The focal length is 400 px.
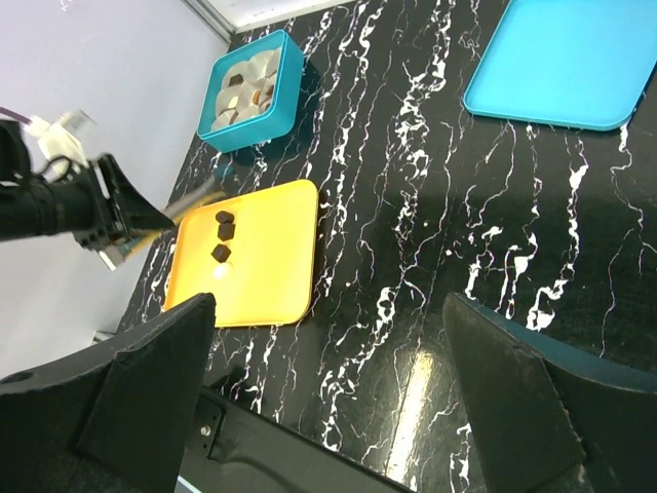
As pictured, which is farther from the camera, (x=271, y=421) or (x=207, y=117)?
(x=207, y=117)

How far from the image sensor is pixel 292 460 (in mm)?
489

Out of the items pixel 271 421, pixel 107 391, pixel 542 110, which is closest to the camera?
pixel 107 391

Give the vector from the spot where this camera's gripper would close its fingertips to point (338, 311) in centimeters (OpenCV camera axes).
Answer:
(0.9, 6.0, 37.7)

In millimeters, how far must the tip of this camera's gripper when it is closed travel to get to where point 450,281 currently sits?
340

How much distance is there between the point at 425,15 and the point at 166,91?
55.0cm

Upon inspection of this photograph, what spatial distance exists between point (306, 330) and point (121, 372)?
466 millimetres

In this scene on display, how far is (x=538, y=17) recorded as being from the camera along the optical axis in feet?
1.655

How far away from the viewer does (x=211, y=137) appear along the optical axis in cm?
72.1

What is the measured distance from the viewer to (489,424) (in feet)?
0.354

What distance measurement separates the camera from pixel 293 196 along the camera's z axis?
631 millimetres

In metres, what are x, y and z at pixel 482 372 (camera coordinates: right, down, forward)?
(0.042, 0.034, 0.112)

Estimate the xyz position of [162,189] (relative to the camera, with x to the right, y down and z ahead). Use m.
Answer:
(-0.371, -0.134, 0.874)

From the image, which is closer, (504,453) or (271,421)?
(504,453)

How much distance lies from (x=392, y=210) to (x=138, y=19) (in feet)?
2.170

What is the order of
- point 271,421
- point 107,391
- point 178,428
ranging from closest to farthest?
point 107,391 < point 178,428 < point 271,421

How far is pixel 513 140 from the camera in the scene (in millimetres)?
474

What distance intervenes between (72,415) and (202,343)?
6.7cm

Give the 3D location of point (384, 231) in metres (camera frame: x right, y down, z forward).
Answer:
(0.068, -0.025, 0.527)

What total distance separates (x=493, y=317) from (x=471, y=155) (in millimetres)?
425

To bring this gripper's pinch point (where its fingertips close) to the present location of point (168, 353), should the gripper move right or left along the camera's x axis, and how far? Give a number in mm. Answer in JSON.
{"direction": "left", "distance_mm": 42}

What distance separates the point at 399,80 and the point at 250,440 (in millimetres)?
550

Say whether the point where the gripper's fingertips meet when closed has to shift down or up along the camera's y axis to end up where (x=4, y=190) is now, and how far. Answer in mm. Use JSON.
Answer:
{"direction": "up", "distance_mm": 78}

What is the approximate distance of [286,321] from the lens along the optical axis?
550 millimetres

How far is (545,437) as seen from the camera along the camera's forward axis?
79mm

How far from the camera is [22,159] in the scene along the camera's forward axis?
1.264ft

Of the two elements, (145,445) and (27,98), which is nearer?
(145,445)
